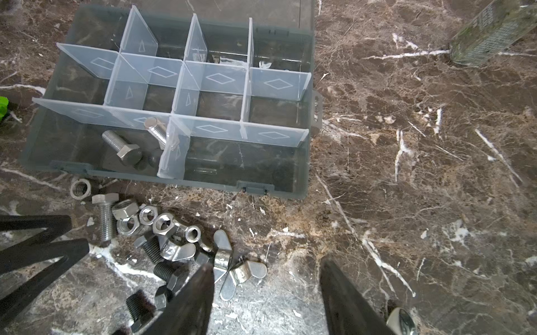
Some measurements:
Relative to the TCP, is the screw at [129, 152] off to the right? No
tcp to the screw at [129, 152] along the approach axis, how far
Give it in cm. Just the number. 14.6
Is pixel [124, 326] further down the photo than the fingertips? Yes
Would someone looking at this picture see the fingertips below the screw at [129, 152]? Yes
